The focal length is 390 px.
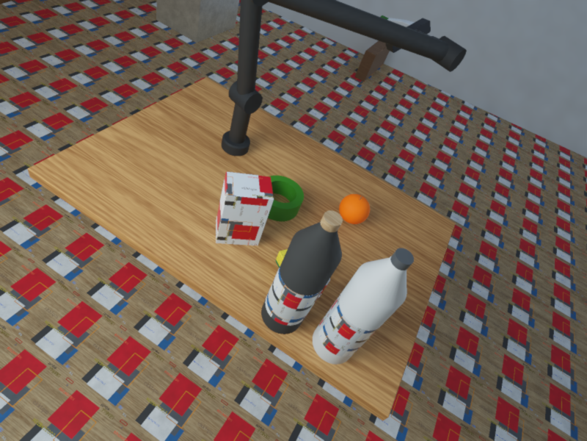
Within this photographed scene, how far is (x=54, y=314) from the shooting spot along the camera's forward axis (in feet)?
4.466

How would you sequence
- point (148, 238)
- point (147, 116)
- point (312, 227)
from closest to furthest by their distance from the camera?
point (312, 227) < point (148, 238) < point (147, 116)

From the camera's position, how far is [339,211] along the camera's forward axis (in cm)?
103.6

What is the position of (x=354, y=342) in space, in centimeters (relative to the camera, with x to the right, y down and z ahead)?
(10.8, 21.7, 70.2)

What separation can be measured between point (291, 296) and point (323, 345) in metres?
0.141

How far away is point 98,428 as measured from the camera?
1.187 metres

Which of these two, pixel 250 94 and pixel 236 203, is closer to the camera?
pixel 236 203

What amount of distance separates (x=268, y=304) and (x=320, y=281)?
6.14 inches

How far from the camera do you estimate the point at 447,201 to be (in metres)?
2.415

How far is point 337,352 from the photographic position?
74.0 cm

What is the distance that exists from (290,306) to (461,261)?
166.4cm

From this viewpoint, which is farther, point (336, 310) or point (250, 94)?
point (250, 94)

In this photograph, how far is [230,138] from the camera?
1.077 metres

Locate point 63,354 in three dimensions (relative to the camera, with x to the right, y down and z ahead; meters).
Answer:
(-0.754, 0.439, 1.289)

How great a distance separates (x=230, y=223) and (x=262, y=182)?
4.41 inches

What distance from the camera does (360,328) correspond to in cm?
66.4

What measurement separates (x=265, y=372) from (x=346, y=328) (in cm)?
85.9

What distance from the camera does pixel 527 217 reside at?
2.537 m

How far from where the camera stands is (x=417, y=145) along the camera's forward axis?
108.07 inches

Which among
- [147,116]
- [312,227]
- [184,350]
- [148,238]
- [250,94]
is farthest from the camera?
[184,350]

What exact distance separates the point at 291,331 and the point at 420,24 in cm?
87.3

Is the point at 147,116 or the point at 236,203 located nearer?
the point at 236,203

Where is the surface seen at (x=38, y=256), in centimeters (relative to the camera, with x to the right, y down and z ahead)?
(-95.9, 13.7, 147.9)
